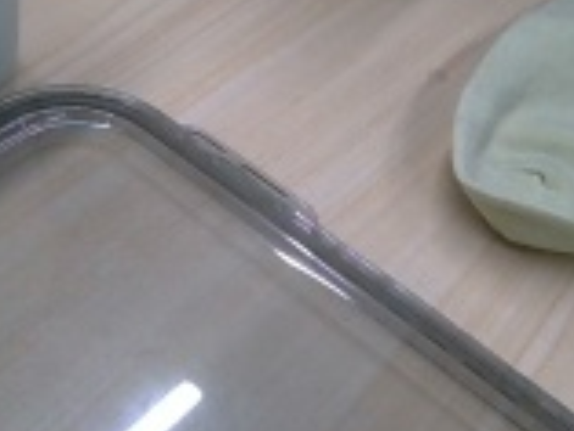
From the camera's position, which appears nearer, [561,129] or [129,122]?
[129,122]

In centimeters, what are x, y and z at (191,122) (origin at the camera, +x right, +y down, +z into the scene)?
(-2.5, -2.4, 20.7)

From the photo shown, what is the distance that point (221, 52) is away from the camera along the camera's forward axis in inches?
8.93

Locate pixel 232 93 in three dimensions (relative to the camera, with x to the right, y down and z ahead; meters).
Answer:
(-0.015, -0.033, 0.217)

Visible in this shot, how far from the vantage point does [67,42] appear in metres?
0.217

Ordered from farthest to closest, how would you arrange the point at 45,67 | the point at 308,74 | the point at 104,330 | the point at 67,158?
1. the point at 308,74
2. the point at 45,67
3. the point at 67,158
4. the point at 104,330

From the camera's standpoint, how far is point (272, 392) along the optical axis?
0.527ft

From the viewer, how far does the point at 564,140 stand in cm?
23.1

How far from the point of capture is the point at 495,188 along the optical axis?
0.212m

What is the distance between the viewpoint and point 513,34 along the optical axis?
0.256 m

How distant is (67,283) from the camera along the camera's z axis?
0.545 feet

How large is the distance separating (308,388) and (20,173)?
83 mm

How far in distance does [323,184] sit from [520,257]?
0.170 feet

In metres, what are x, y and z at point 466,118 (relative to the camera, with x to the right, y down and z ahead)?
(0.047, -0.025, 0.218)

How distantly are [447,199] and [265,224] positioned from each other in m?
0.051

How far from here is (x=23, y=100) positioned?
0.194 metres

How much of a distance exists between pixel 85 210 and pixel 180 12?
0.266ft

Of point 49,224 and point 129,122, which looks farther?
point 129,122

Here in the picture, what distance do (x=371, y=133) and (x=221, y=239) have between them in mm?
59

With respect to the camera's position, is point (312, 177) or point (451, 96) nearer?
point (312, 177)

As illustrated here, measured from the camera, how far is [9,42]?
18.6cm

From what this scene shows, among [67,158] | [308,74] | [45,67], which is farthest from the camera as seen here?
[308,74]

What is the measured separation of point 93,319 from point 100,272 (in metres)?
0.012
